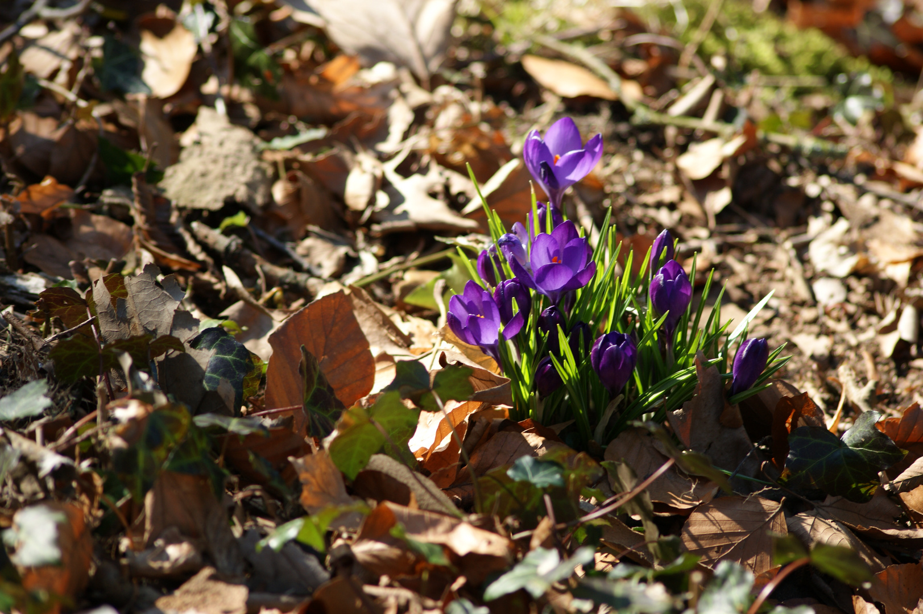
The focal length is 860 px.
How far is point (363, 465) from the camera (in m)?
0.406
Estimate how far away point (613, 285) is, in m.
0.487
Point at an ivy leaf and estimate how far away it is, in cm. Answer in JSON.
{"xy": [841, 459], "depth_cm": 45.9}
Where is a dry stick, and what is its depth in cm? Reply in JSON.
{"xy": [624, 498], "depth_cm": 40.6}
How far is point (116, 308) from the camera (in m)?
0.450
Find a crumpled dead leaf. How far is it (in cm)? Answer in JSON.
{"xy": [735, 531], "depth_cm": 44.2}
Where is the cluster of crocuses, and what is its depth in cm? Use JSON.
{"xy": [560, 276], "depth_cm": 43.0}
